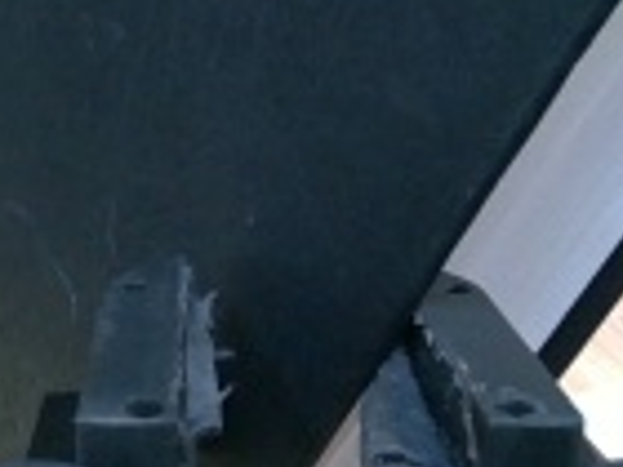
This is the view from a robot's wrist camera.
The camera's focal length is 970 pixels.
**Question:** What's the distance to point (344, 6) from the camera position? In centimetres, please.
**Answer:** Approx. 10.0 centimetres.

**Question:** Could you tell me how far apart point (273, 438) and point (246, 113) really are? In centimetres, please.
**Answer:** Approx. 3.7 centimetres.

**Question:** which is nearer, point (140, 446) or point (233, 100)
**Answer:** Point (140, 446).

**Question:** Depth estimate for point (246, 113), please. In centimetres, please.
**Answer:** Approx. 11.1 centimetres.

**Question:** From the camera, how far is point (273, 438)? In centimetres, please.
**Answer:** Approx. 10.3 centimetres.

**Question:** From the camera, how far is point (238, 251)? In centimetres, please.
**Answer:** Approx. 11.0 centimetres.

**Question:** In this picture, how far from the camera is point (104, 135)? In centimetres, please.
**Answer:** Approx. 13.3 centimetres.

**Question:** Compute the norm of the vector from point (233, 100) to point (140, 446). In centimetres, please.
**Answer:** Approx. 5.3 centimetres.

